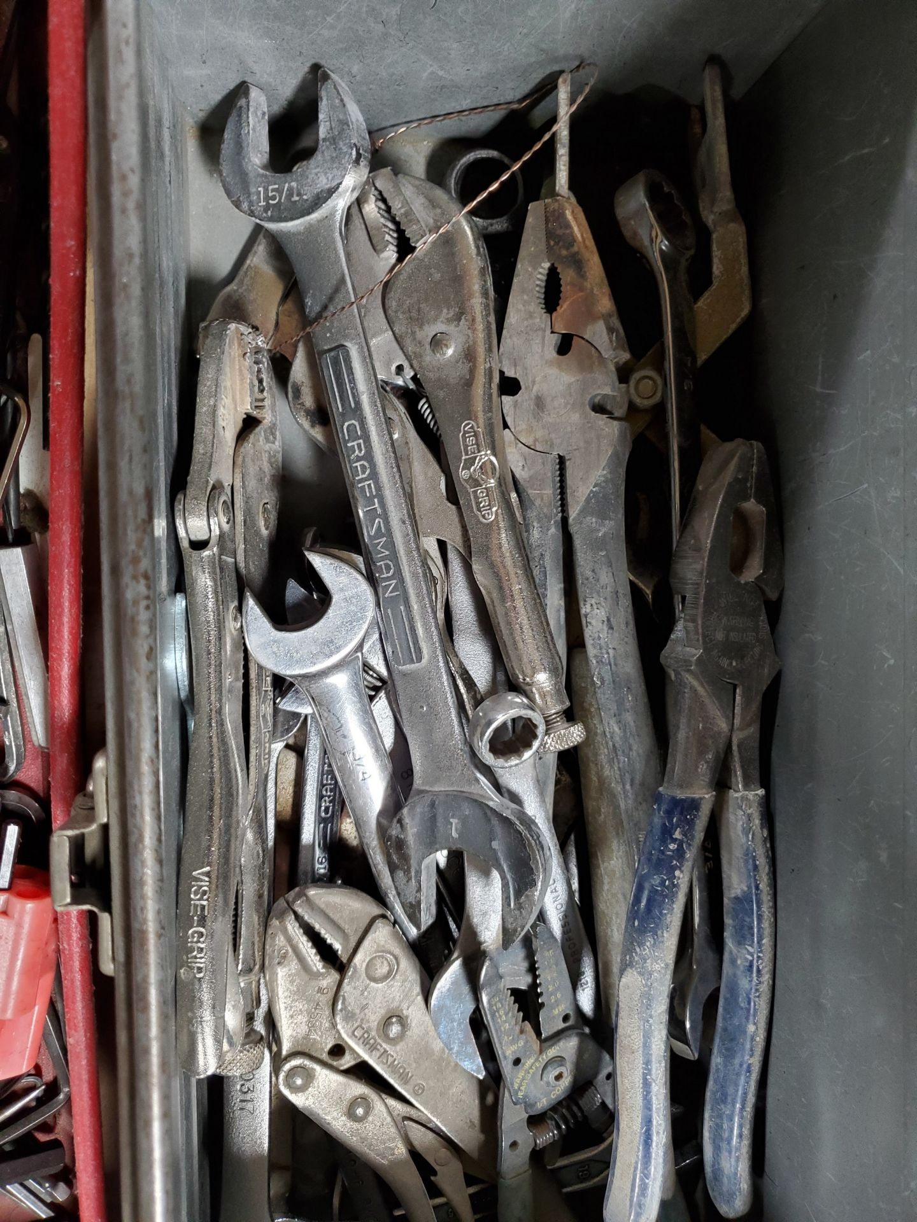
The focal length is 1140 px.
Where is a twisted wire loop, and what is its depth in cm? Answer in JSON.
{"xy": [476, 199], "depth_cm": 35.5}
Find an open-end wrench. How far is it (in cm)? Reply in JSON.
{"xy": [379, 498], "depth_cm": 34.8}
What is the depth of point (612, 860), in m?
0.377
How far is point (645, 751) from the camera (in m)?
0.371
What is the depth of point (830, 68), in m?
0.344
